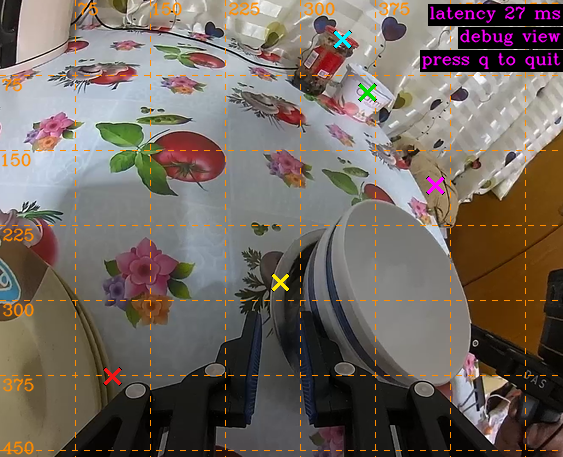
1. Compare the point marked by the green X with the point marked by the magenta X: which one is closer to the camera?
point marked by the green X
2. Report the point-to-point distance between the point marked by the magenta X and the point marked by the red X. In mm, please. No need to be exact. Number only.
739
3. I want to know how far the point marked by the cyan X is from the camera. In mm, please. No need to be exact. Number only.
334
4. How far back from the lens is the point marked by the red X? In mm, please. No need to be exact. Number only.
101
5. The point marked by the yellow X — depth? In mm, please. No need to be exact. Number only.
137
